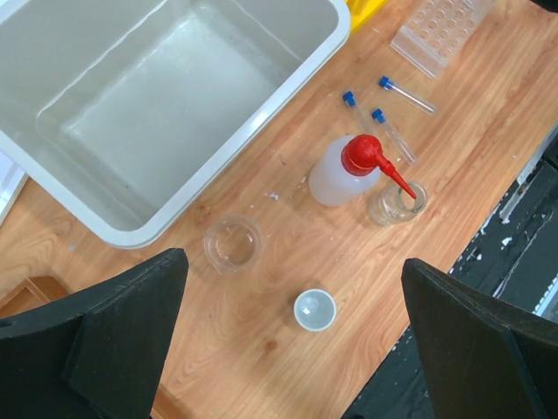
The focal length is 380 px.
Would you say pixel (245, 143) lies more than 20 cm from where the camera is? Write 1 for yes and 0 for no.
1

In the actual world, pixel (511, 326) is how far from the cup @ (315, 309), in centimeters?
~34.7 cm

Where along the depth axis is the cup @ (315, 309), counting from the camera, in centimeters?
Roughly 41.3 cm from the viewpoint.

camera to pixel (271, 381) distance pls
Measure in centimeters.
Somewhere near 42.4 cm.

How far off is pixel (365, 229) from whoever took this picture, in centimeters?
I'd estimate 45.7 cm.

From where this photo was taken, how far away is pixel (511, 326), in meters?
Its depth is about 0.077 m.

